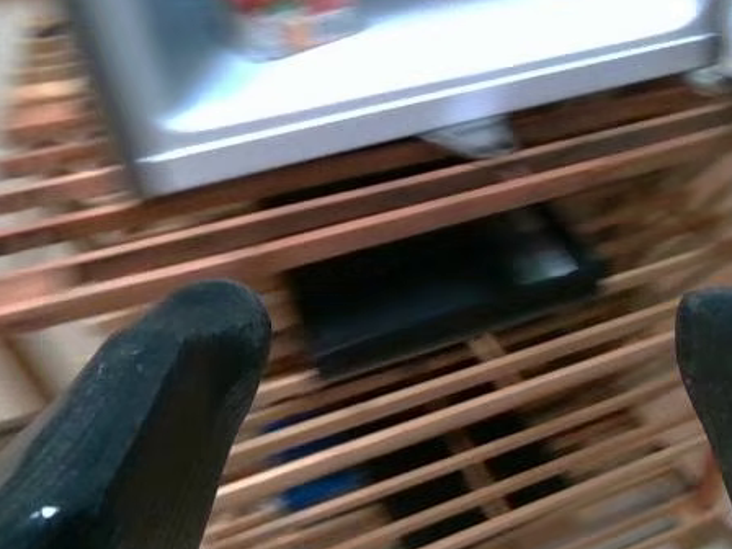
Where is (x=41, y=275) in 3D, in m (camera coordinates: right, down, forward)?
(-0.158, 0.000, 0.338)

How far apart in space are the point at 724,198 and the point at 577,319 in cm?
20.3

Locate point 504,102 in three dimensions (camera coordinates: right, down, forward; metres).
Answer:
(0.085, -0.106, 0.400)

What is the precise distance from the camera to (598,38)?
417 mm

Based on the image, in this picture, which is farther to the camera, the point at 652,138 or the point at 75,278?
the point at 652,138

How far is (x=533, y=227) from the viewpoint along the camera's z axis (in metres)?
0.561

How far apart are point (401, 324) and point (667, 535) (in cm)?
51.8

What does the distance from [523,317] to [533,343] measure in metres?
0.025

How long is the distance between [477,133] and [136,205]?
7.93 inches

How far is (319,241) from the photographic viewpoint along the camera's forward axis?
341 millimetres

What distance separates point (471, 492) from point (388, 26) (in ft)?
1.386

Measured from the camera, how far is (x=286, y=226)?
0.361 m

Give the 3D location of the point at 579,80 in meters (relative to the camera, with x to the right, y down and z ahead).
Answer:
(0.134, -0.122, 0.407)

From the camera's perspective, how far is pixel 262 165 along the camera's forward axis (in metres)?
0.379

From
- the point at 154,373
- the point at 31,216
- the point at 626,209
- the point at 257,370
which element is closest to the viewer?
the point at 154,373

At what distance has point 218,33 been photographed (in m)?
0.449

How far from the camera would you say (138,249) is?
35.0 centimetres

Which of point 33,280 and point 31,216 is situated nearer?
point 33,280

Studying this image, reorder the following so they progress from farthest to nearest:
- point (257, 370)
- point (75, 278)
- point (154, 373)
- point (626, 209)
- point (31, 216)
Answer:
1. point (626, 209)
2. point (31, 216)
3. point (75, 278)
4. point (257, 370)
5. point (154, 373)

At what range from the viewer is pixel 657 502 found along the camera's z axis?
2.633ft

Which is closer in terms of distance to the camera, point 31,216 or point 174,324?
point 174,324

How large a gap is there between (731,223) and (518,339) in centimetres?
24.7

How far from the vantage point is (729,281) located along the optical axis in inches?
22.30
